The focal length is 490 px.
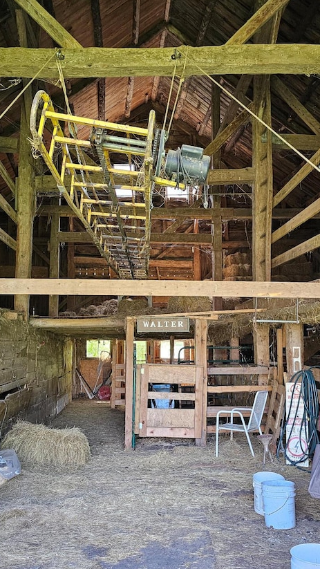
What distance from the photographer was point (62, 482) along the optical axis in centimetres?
587

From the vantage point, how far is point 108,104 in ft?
44.0

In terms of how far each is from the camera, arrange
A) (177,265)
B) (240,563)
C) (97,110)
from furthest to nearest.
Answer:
(177,265), (97,110), (240,563)

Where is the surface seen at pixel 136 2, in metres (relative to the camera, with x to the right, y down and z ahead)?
(-0.48, -5.66, 10.19)

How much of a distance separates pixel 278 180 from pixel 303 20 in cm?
496

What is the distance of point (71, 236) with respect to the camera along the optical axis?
11394 millimetres

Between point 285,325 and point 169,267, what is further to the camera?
point 169,267

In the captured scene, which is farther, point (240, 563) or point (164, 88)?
point (164, 88)

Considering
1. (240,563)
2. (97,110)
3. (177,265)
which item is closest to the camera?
(240,563)

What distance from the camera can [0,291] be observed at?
17.7 feet

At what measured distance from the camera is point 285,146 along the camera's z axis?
8.94m

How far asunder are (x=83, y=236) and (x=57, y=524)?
7.77 meters

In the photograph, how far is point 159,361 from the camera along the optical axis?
692 inches

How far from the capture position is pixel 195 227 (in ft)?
49.7

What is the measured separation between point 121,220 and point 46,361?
6.04 metres

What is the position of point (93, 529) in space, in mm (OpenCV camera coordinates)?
(-609, 2246, 4387)

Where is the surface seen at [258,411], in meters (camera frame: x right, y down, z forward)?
(1.40, 1.81, 6.91)

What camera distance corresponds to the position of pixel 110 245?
849 centimetres

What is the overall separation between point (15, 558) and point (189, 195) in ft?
31.8

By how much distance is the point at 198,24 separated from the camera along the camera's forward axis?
11.1 m

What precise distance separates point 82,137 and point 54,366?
21.0ft

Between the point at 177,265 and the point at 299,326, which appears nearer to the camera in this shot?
the point at 299,326

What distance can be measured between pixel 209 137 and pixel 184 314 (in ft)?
29.0
